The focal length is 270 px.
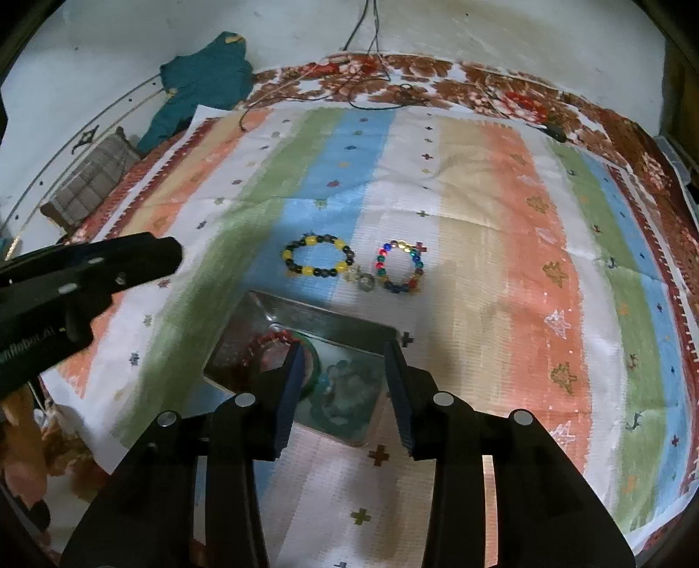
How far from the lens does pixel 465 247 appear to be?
299 mm

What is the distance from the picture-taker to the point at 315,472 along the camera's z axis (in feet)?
0.602

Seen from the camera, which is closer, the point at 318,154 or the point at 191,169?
the point at 318,154

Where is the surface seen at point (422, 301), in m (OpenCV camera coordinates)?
(0.075, 0.016, 0.270)

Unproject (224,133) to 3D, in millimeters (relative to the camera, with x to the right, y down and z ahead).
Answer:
(-325, -398, 568)

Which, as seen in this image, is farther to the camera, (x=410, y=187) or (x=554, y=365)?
(x=410, y=187)

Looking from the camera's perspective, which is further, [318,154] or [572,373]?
[318,154]

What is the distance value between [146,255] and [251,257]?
237 millimetres

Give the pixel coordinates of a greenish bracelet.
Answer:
(344, 393)

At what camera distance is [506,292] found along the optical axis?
10.38 inches

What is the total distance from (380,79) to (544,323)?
0.784m

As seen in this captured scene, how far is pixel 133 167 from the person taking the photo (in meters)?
0.580

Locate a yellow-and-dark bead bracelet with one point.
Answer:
[316, 258]

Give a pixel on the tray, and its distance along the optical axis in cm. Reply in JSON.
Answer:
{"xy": [323, 312], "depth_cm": 21.2}

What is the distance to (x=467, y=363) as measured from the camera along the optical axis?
22.9 centimetres

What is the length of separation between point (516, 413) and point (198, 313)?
319 millimetres

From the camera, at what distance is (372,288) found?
286 mm

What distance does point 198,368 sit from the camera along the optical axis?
0.246 m

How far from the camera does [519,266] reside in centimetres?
27.8

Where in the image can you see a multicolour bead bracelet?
(400,266)

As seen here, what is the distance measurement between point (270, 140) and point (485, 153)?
43.7 centimetres
